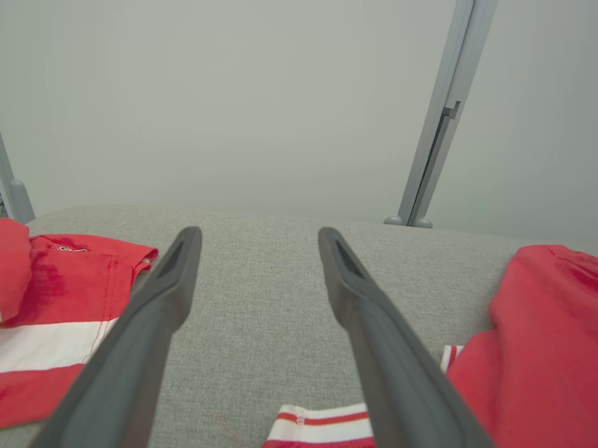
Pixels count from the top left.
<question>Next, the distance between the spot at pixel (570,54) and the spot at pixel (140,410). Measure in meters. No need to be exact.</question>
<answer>about 0.81m</answer>
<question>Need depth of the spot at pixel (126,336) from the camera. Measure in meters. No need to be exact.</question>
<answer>about 0.06m</answer>
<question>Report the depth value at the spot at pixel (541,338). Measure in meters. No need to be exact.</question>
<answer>about 0.23m</answer>
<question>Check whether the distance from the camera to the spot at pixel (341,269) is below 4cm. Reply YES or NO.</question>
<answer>NO</answer>
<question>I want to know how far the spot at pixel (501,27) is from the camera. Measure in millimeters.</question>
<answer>about 549mm</answer>
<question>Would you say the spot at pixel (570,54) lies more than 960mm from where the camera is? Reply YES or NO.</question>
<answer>NO</answer>
